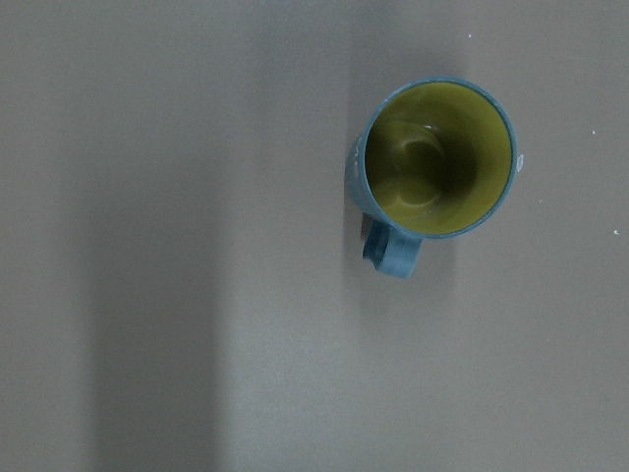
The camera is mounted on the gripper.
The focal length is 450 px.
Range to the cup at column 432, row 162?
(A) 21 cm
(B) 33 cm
(B) 33 cm
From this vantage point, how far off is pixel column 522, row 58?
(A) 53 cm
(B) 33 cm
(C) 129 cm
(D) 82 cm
(B) 33 cm
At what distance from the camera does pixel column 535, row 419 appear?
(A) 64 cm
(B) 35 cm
(B) 35 cm
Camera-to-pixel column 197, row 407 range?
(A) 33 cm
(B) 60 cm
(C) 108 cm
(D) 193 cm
(A) 33 cm
